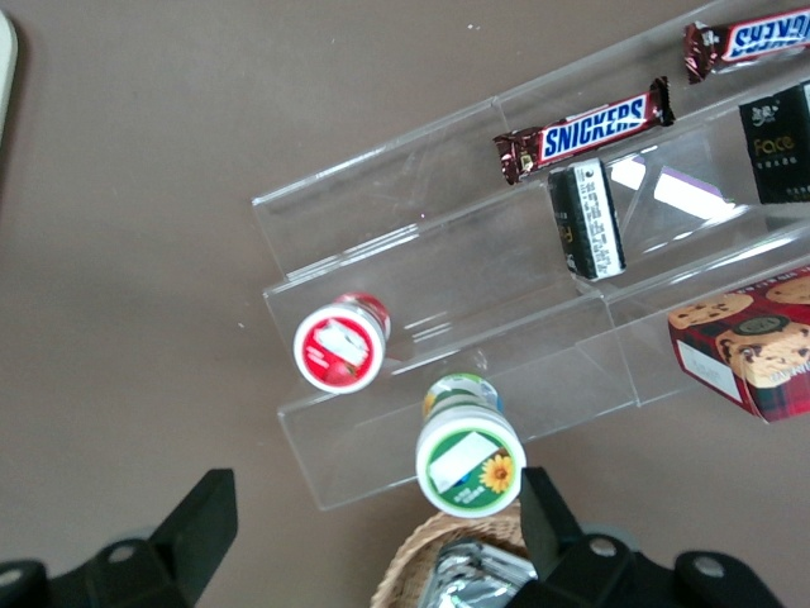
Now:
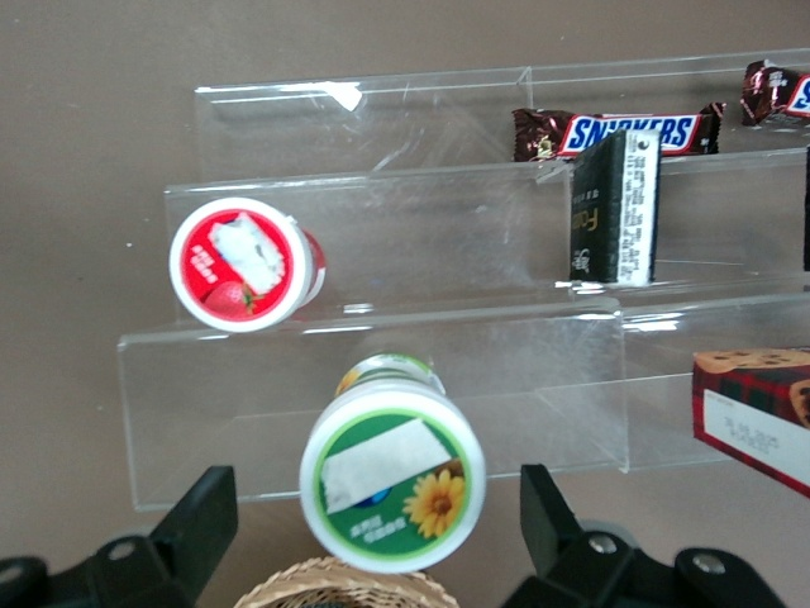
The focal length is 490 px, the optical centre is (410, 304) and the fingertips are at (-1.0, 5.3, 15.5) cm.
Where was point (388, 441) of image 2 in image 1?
[461, 448]
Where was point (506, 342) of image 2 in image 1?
[528, 344]
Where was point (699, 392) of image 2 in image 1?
[674, 341]
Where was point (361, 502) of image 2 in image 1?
[455, 483]
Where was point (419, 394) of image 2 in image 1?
[470, 417]
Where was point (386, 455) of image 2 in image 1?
[462, 455]
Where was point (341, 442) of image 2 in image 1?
[435, 455]
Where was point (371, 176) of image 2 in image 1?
[403, 238]
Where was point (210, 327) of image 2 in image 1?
[333, 393]
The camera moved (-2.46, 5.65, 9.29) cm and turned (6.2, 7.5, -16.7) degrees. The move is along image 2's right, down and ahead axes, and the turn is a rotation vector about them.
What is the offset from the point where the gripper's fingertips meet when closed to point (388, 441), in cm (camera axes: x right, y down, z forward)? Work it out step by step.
In image 1: (461, 448)
Lens distortion: small
Corrected for the turn = (461, 448) rotated by (-6.2, -7.5, 16.7) degrees = (345, 507)
Disparity in y = 507 − 441 = 66 px
Pixels from centre = 507 − 304 = 203 px
Depth = (focal length × move down − pixels from centre × move ahead) / disparity = (490 × 5.65 − 203 × 9.29) / 66 = (2768.5 − 1885.87) / 66 = 882.63 / 66 = 13.4 cm
Right of the camera = (x − centre x) × depth / focal length = (388 − 410) × 13.4 / 490 = -0.6 cm
Down from the camera = (y − centre y) × depth / focal length = (441 − 304) × 13.4 / 490 = 3.7 cm
From the fingertips = (right, down, depth) − fingertips = (-0.6, 3.7, 13.4) − (-1.0, 5.3, 15.5) = (0.4, -1.6, -2.1) cm
Would the fingertips close on that exact spot? no
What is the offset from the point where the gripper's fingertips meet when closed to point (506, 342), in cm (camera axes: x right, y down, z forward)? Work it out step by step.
In image 1: (528, 344)
Lens distortion: small
Corrected for the turn = (528, 344) rotated by (-6.2, -7.5, 16.7) degrees = (440, 419)
Disparity in y = 419 − 342 = 77 px
Pixels from centre = 419 − 304 = 115 px
Depth = (focal length × move down − pixels from centre × move ahead) / disparity = (490 × 5.65 − 115 × 9.29) / 77 = (2768.5 − 1068.35) / 77 = 1700.15 / 77 = 22.1 cm
Right of the camera = (x − centre x) × depth / focal length = (506 − 410) × 22.1 / 490 = 4.3 cm
Down from the camera = (y − centre y) × depth / focal length = (342 − 304) × 22.1 / 490 = 1.7 cm
From the fingertips = (right, down, depth) − fingertips = (4.3, 1.7, 22.1) − (-1.0, 5.3, 15.5) = (5.3, -3.6, 6.6) cm
Would the fingertips close on that exact spot? no
